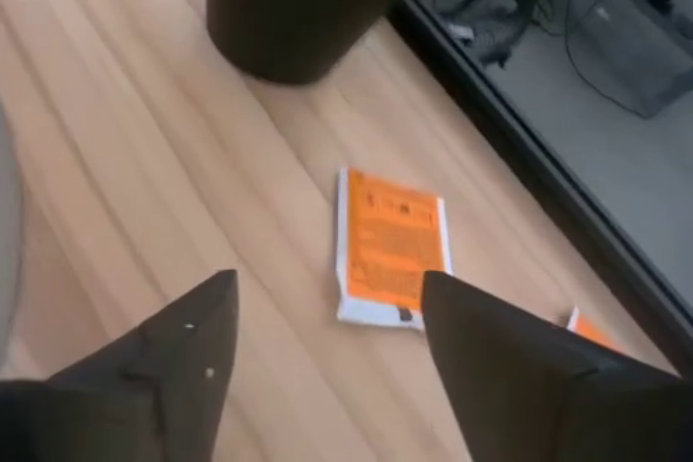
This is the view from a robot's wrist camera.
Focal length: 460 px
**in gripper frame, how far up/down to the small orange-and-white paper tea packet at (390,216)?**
Shift 1.1 inches down.

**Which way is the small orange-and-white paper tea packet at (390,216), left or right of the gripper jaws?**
The small orange-and-white paper tea packet at (390,216)? right.

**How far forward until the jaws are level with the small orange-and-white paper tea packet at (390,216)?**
4.7 inches more.

